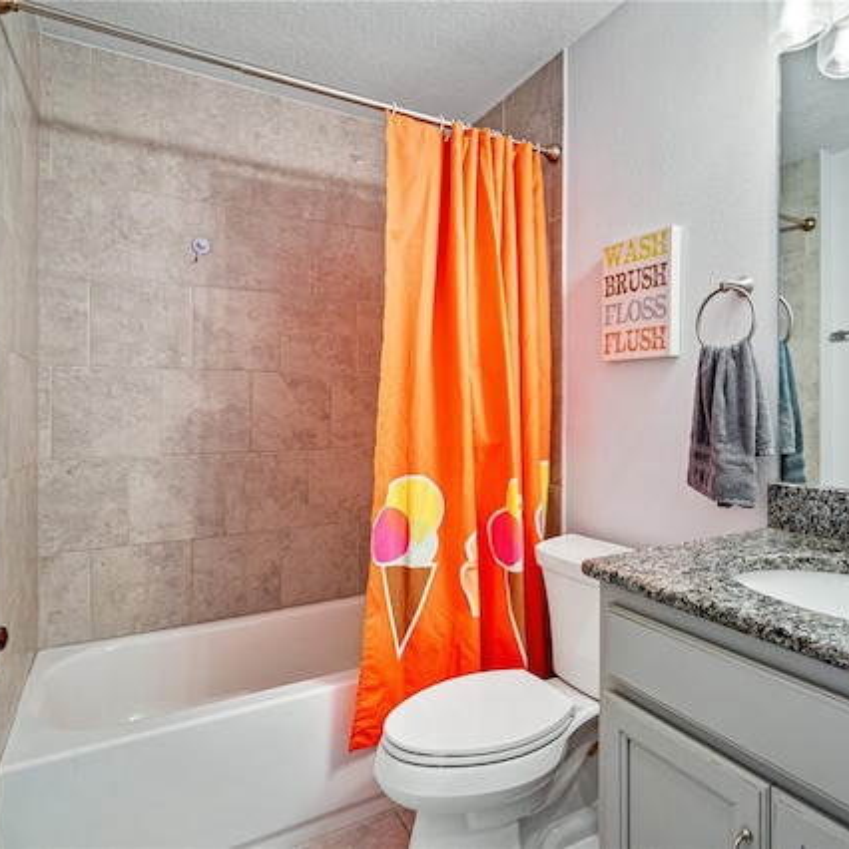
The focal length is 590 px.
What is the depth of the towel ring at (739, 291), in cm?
144.5
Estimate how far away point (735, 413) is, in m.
1.400
